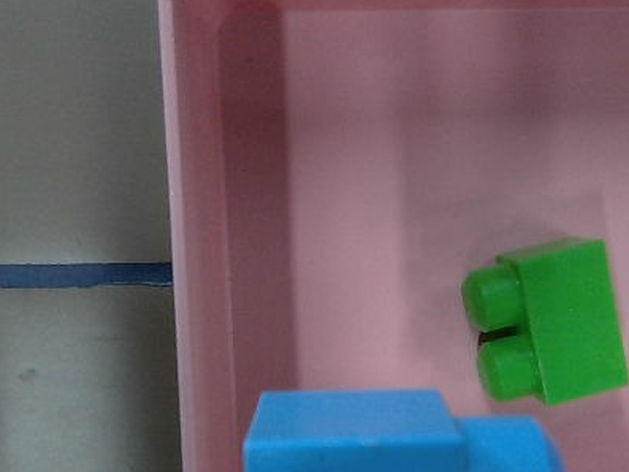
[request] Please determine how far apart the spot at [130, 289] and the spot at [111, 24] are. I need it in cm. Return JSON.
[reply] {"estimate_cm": 11.0}
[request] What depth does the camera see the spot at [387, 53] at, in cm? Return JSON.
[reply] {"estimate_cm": 31.3}
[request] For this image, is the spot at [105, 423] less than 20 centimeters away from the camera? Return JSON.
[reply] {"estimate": false}
